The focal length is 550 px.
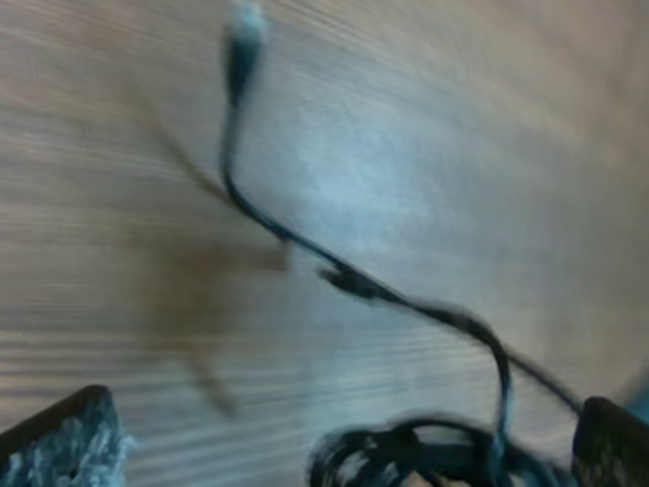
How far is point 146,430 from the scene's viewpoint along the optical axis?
21.7 centimetres

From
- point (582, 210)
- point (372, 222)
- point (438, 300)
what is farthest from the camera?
point (582, 210)

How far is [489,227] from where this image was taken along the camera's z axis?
0.321m

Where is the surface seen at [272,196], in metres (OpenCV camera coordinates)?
(-0.020, -0.019, 0.222)

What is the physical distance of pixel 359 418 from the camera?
0.295 metres

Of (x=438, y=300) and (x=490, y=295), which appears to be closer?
(x=438, y=300)

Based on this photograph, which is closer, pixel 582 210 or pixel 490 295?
pixel 490 295

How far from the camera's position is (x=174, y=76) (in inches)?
7.27

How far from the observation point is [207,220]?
0.207 meters

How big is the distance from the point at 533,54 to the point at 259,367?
22.6 centimetres

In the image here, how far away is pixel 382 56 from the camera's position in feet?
0.774

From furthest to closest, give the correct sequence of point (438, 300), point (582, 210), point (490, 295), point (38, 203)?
point (582, 210)
point (490, 295)
point (438, 300)
point (38, 203)

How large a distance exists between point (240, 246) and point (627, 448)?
0.538 feet

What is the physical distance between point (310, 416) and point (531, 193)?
19.3 centimetres

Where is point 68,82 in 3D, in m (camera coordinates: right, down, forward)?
(-0.076, -0.048, 0.166)

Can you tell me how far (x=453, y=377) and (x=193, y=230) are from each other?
0.209 m

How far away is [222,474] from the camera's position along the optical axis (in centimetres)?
24.7

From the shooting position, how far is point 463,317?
0.332 meters

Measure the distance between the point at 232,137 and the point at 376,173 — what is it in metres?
0.077

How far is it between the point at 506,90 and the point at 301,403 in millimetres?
198

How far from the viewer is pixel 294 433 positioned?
0.268 m

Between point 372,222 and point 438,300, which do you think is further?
point 438,300

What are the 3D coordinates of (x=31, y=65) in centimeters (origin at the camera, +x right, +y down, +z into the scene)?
(-8.4, -5.1, 15.9)
